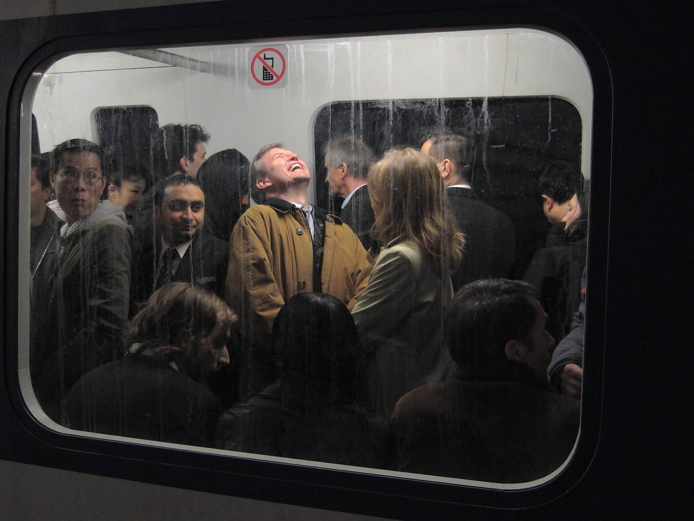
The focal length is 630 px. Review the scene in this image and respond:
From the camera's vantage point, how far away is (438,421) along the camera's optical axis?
1412mm

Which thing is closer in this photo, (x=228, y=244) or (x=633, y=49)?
(x=633, y=49)

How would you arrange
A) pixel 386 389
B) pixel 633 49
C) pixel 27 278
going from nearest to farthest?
1. pixel 633 49
2. pixel 386 389
3. pixel 27 278

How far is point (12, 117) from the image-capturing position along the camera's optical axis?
5.48 ft

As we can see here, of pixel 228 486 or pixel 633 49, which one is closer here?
pixel 633 49

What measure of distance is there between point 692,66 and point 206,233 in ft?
3.63

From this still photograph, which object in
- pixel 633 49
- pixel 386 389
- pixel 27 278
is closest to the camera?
pixel 633 49

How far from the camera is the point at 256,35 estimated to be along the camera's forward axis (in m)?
1.44

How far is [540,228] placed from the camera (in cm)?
132

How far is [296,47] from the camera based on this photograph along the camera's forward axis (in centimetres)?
144

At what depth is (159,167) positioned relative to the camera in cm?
157

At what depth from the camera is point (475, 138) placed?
1341 mm

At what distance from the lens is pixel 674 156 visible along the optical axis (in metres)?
1.21

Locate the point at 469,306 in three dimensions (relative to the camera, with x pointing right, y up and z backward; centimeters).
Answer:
(27, -10, -138)

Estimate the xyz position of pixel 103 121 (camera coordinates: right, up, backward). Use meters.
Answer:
(-0.63, 0.36, -1.61)

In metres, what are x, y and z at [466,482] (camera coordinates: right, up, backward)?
(0.26, -0.48, -1.37)

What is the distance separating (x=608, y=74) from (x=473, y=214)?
374 millimetres

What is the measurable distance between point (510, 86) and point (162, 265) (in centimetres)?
94

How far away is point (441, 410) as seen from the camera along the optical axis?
4.63ft

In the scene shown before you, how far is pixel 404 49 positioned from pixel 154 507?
1.26m

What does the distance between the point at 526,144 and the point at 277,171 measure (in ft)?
1.87

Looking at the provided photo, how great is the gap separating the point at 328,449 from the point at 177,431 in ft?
1.36
